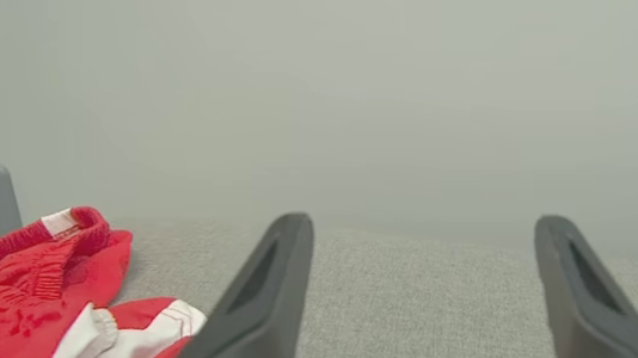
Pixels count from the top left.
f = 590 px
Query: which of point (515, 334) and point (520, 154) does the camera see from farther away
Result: Point (520, 154).
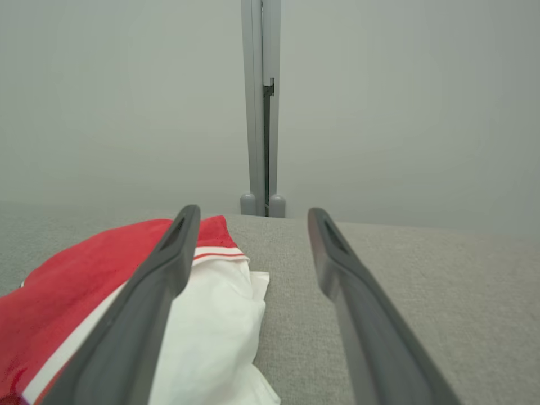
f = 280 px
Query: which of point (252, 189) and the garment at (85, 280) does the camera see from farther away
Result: Point (252, 189).
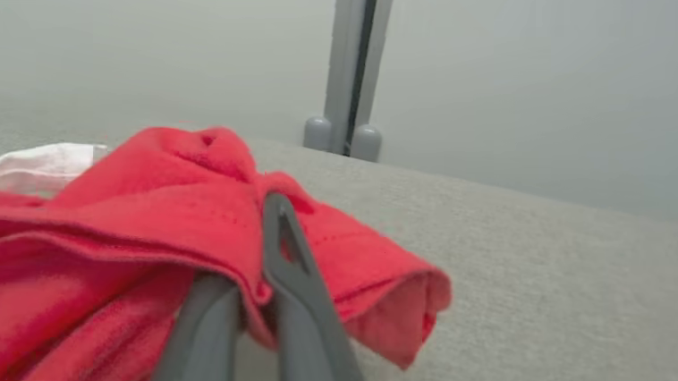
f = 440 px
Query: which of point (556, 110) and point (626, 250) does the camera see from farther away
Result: Point (556, 110).
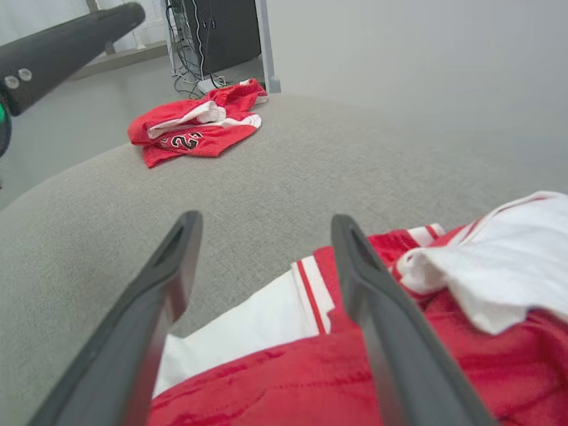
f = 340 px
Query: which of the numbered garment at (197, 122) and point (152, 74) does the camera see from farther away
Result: Point (152, 74).
